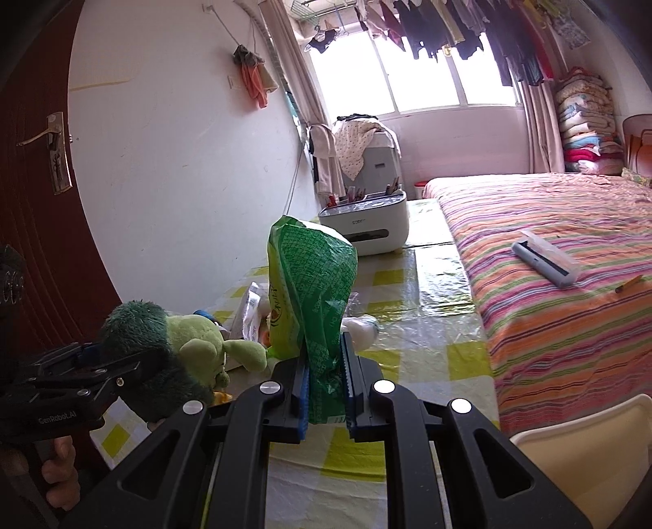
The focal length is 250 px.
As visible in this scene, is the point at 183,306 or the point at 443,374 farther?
the point at 183,306

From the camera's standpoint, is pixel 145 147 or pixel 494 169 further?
pixel 494 169

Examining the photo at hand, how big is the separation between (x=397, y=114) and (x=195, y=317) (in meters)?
2.754

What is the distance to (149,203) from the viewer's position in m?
0.602

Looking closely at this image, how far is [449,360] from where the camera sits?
24.7cm

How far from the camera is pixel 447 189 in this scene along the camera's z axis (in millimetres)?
1040

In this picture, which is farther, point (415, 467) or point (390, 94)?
point (390, 94)

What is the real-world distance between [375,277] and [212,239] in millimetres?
655

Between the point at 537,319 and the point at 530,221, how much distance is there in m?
0.402

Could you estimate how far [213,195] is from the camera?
2.822ft

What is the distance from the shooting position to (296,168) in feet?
4.852

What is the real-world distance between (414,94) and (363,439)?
2.924 meters

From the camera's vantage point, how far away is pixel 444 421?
2.51 inches

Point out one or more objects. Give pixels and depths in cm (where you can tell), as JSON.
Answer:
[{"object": "crumpled green plastic packet", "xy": [309, 292], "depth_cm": 11.7}, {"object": "striped bed", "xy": [562, 292]}, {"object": "toy", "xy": [139, 329], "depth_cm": 12.8}, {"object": "cream chair", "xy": [587, 455]}]

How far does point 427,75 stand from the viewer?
6.043 ft

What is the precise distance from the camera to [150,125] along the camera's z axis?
0.560 meters

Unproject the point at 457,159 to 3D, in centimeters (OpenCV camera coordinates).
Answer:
(138.3, -123.4, 215.8)

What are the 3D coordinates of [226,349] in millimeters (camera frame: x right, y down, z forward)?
(-70, 51, 162)
